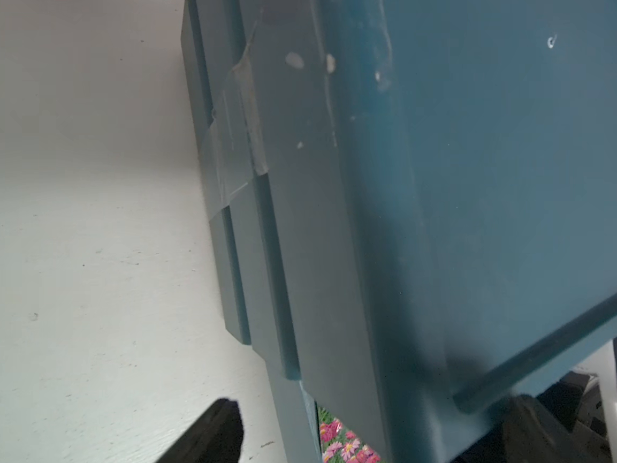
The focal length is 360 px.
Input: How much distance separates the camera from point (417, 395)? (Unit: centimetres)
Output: About 8.0 centimetres.
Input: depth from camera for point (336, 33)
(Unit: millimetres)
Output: Roughly 82 millimetres from the viewpoint.
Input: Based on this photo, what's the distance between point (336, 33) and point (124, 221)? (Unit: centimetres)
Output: About 22.6 centimetres apart.
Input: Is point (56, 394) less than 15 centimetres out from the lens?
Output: no
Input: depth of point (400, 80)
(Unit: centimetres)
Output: 8.6 centimetres, roughly.
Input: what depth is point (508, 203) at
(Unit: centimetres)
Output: 10.0 centimetres, roughly.
